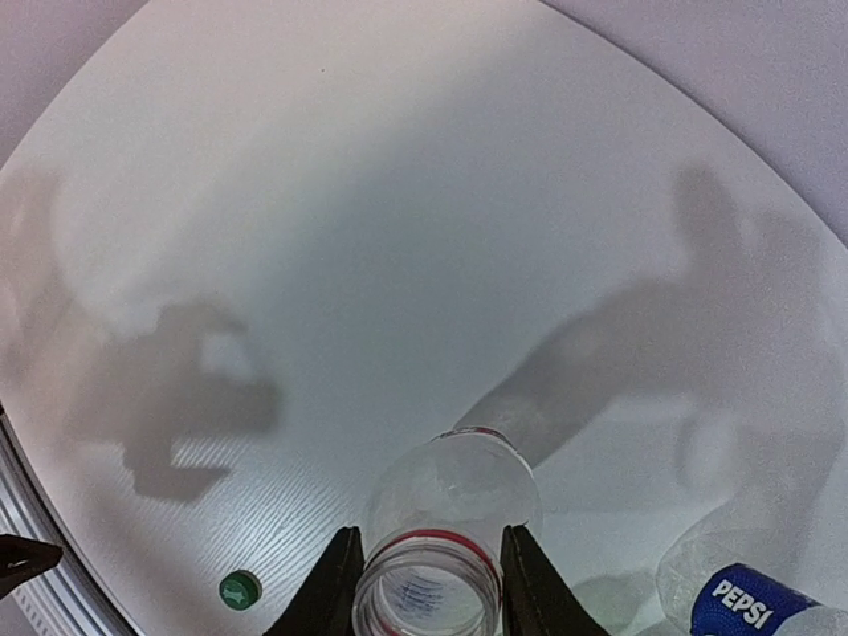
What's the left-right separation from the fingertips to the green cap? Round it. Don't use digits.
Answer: fourteen centimetres left
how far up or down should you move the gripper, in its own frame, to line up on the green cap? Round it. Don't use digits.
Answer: twenty-two centimetres down
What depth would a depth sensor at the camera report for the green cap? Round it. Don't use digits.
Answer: twenty-eight centimetres
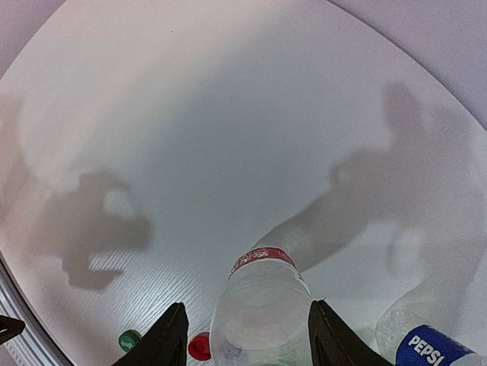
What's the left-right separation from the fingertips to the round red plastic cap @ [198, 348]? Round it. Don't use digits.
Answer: six centimetres left
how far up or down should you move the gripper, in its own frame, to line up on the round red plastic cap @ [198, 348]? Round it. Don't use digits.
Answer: twenty-one centimetres down
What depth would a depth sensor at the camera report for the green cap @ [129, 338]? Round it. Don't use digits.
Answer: twenty-seven centimetres
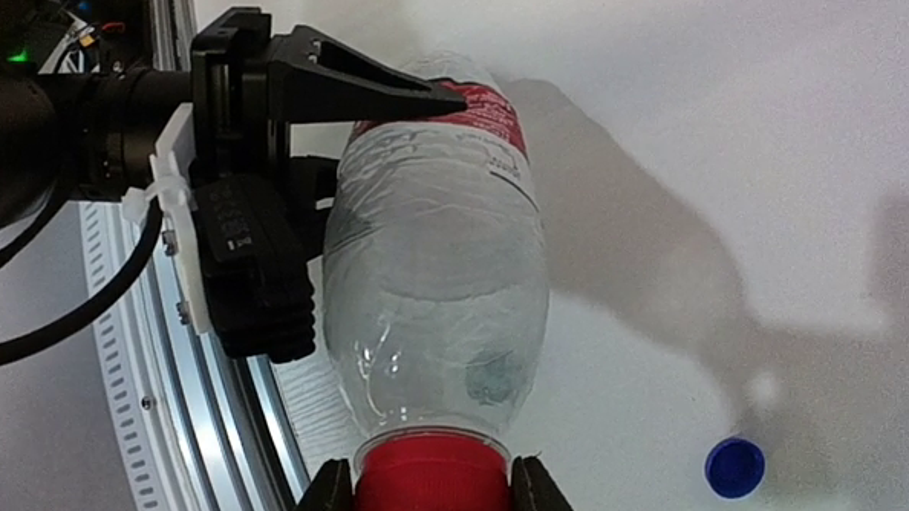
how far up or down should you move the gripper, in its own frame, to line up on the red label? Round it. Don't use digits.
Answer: four centimetres up
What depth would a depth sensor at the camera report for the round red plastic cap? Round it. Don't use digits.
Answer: eight centimetres
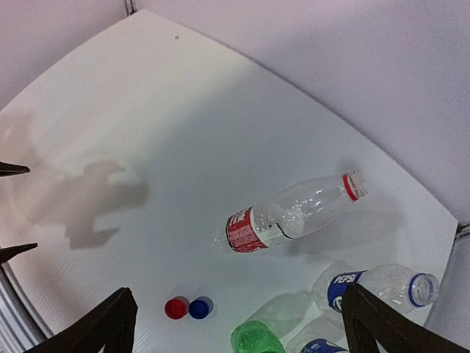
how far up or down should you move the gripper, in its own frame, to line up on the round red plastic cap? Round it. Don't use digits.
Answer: twenty-three centimetres down
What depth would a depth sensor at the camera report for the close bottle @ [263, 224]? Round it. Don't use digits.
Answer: twenty-nine centimetres
